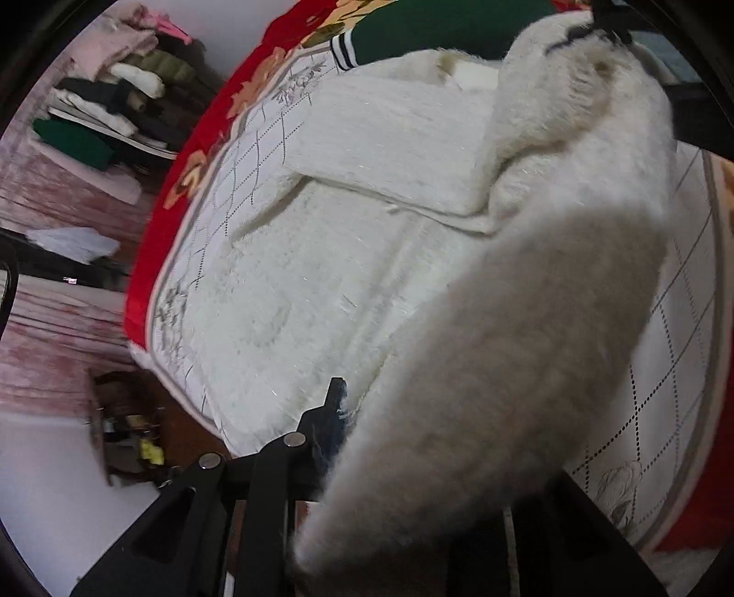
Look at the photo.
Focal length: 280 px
In terms of distance to the camera, which is greater: the spot at (x=458, y=95) or the spot at (x=375, y=87)?
(A) the spot at (x=375, y=87)
(B) the spot at (x=458, y=95)

A

Does the spot at (x=378, y=275) or the spot at (x=333, y=88) sit farther from the camera?
(A) the spot at (x=333, y=88)
(B) the spot at (x=378, y=275)

A

How far into the scene is the large fuzzy cream cardigan at (x=330, y=256), counting from the camera?
(A) 13.3 centimetres
(B) 27.8 centimetres

B

